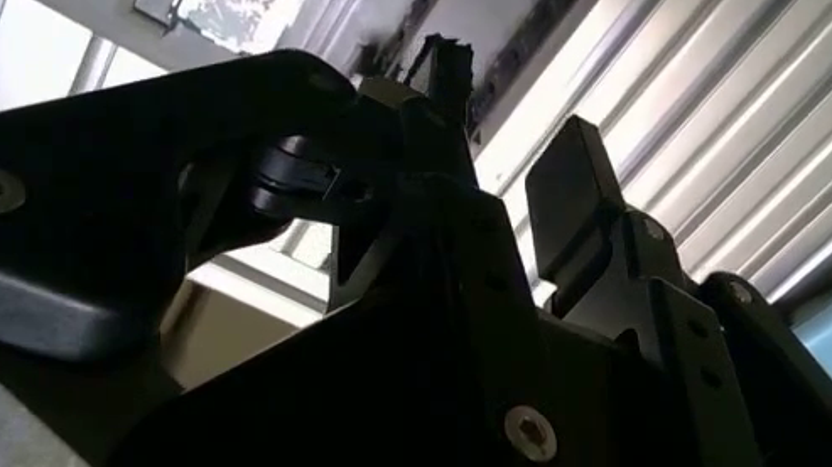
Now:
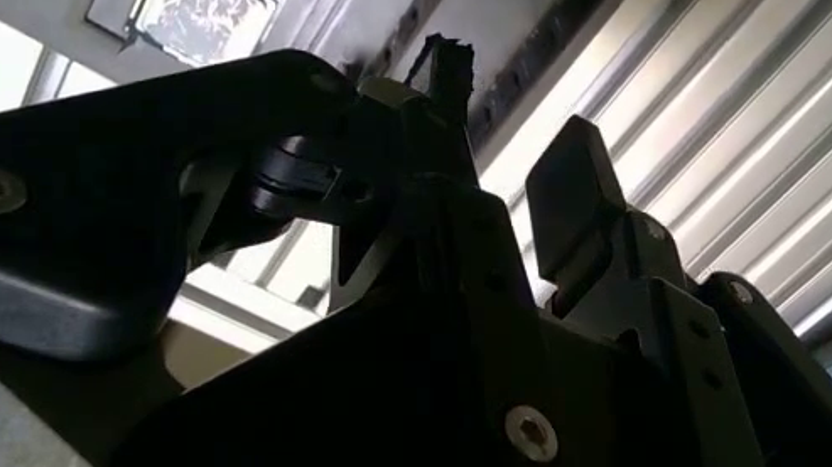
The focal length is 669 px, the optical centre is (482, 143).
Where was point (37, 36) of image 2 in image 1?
[89, 24]
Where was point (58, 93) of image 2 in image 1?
[102, 79]
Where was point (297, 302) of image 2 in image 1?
[320, 269]
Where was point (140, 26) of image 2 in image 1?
[182, 12]
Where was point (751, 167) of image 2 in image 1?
[733, 135]
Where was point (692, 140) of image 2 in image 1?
[678, 111]
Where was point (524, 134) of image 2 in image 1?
[525, 107]
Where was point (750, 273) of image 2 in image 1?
[735, 235]
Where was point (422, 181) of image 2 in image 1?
on the gripper
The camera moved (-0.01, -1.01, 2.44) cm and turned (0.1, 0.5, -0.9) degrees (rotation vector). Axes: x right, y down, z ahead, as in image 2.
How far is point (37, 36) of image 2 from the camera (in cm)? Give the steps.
In image 1: (89, 24)
Lens distortion: small
Without the rotation = (89, 24) rotated by (-0.1, -0.5, 0.9) degrees = (83, 18)
Parallax in x = 83 - 37 = 46 px
Pixels from centre = 83 - 482 = -399 px
Depth = (focal length · move right - pixels from centre · move ahead) / parallax = (669 · (-0.01) - (-399) · 2.44) / 46 = (-6.69 - (-973.56)) / 46 = 966.87 / 46 = 21.0 cm
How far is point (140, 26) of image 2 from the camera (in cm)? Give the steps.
In image 1: (182, 12)
Lens distortion: small
Without the rotation = (182, 12) rotated by (-0.1, -0.5, 0.9) degrees = (177, 8)
Parallax in x = 177 - 140 = 37 px
Pixels from centre = 177 - 482 = -305 px
Depth = (focal length · move right - pixels from centre · move ahead) / parallax = (669 · (-0.01) - (-305) · 2.44) / 37 = (-6.69 - (-744.2)) / 37 = 737.51 / 37 = 19.9 cm
